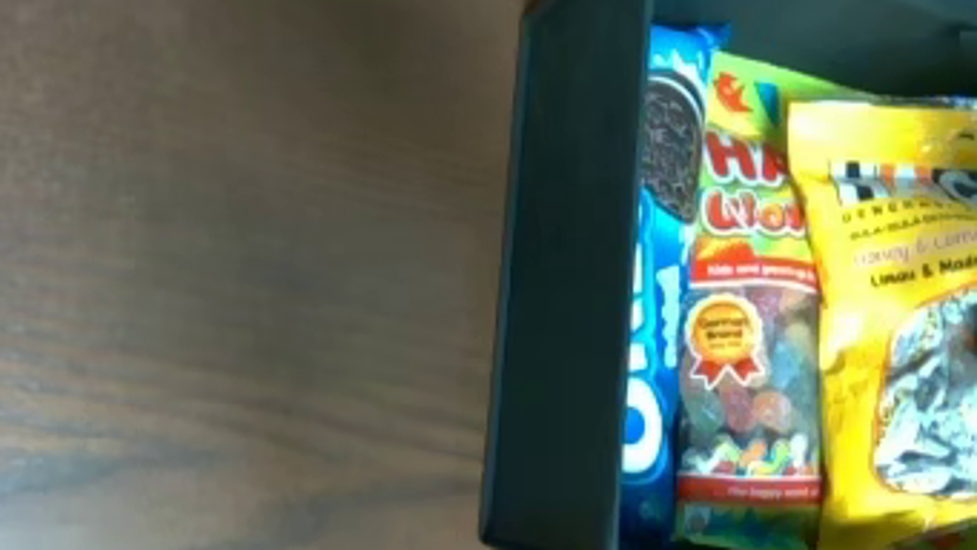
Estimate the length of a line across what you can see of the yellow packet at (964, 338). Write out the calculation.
True size ~ 14.3 cm
Edges: (952, 106), (974, 521)
Size in the image = sqrt((974 - 952)**2 + (521 - 106)**2) = 416 px
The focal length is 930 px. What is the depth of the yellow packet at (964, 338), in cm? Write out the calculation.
Depth = focal length * true size / size in the image = 930 * 14.3 / 416 = 32.0 cm
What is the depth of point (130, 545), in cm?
26.6
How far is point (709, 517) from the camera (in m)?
0.30
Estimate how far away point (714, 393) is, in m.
0.31
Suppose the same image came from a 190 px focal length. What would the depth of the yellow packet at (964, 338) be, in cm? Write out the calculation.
Depth = focal length * true size / size in the image = 190 * 14.3 / 416 = 6.5 cm
